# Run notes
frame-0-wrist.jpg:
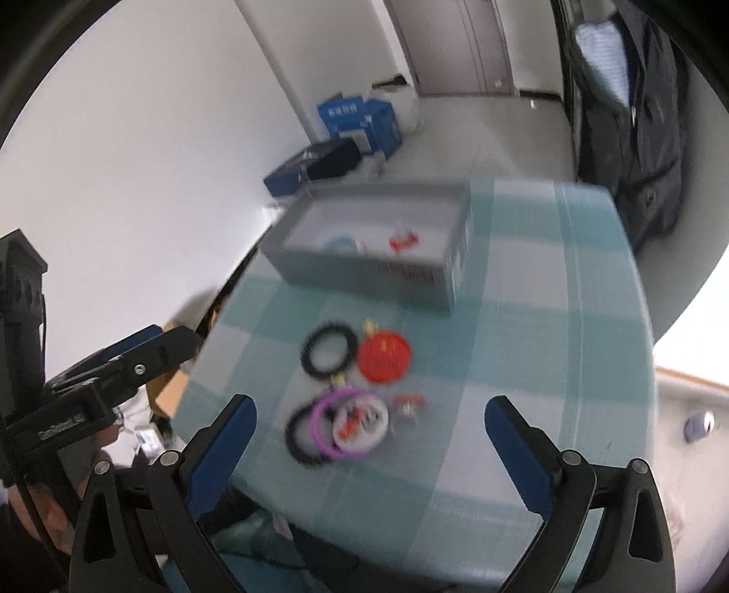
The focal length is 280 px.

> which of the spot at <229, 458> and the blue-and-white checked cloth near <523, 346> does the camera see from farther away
The blue-and-white checked cloth near <523, 346>, I'd say.
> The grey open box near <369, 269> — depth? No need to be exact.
I'd estimate 8 inches.
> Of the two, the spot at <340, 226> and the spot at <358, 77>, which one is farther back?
The spot at <358, 77> is farther.
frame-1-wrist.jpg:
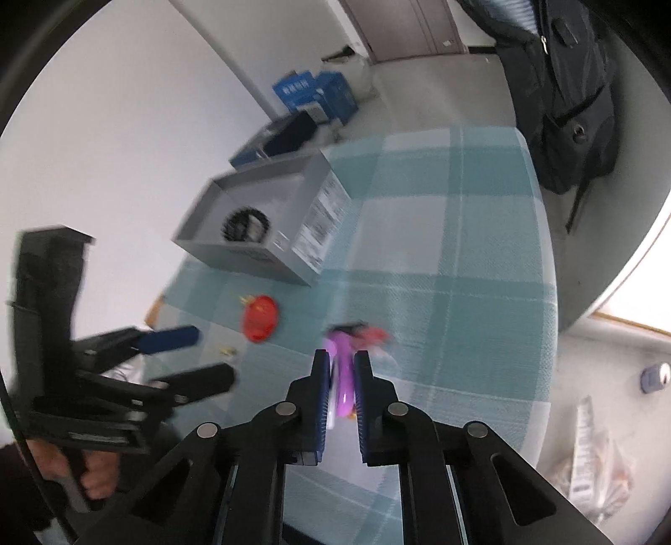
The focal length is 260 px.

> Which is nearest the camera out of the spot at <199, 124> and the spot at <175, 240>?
The spot at <175, 240> is nearer the lens.
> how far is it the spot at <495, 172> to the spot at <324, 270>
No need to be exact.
Close to 7 inches.
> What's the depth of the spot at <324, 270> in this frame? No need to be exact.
Around 8 inches.
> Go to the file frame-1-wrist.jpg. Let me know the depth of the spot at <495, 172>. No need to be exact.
Around 7 inches.
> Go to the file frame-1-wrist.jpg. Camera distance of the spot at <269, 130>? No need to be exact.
Close to 39 inches.
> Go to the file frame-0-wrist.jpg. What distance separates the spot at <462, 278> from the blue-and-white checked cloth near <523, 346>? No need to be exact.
I get 3 inches.
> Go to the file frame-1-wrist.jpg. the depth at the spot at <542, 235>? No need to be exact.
Estimated at 5 inches.
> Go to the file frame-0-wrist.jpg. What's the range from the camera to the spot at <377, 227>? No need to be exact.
Approximately 12 inches.
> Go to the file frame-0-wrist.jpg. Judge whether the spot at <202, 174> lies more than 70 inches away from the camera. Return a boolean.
False
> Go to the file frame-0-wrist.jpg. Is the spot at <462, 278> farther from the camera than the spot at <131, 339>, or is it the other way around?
The more distant is the spot at <462, 278>.
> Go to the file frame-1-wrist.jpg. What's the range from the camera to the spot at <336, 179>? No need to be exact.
About 8 inches.
